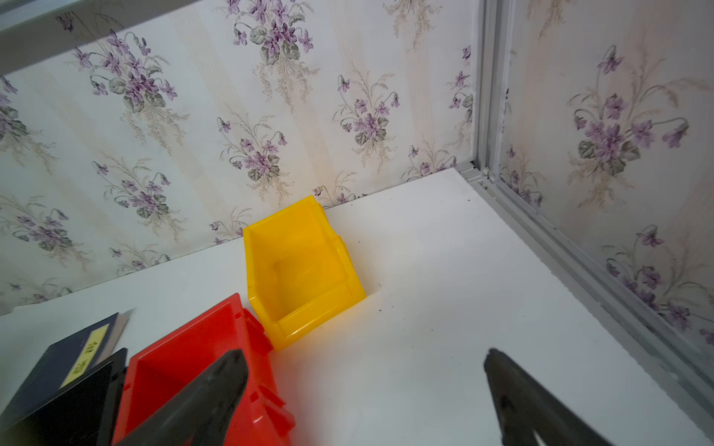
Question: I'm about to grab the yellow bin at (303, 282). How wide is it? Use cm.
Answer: About 12 centimeters

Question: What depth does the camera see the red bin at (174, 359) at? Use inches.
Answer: About 11 inches

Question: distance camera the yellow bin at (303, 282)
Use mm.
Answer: About 382 millimeters

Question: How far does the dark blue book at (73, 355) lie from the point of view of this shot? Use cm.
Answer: About 38 centimeters

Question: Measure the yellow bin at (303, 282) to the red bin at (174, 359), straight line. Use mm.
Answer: About 169 millimeters

